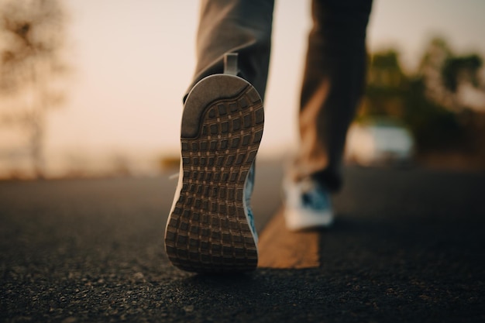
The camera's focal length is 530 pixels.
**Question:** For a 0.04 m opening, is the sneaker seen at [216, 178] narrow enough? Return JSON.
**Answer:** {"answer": false}

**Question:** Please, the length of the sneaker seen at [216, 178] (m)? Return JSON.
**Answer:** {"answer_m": 0.280}

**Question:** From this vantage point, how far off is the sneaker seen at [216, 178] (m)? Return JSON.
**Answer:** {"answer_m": 0.686}

